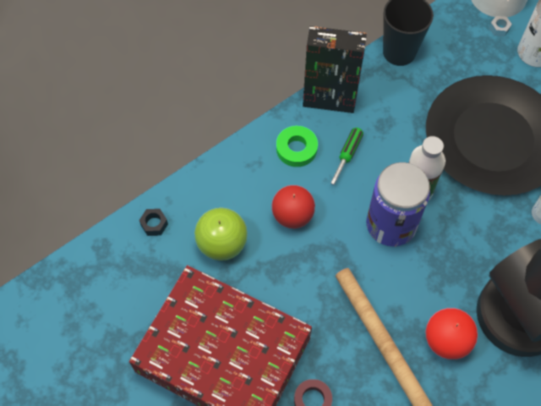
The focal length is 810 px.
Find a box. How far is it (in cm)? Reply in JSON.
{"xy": [220, 345], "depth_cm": 114.5}
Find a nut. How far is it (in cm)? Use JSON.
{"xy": [500, 22], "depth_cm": 147.0}
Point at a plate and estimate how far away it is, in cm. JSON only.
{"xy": [489, 134], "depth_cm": 136.9}
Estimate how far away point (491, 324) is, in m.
1.188
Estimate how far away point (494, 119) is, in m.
1.381
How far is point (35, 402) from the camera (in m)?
1.171
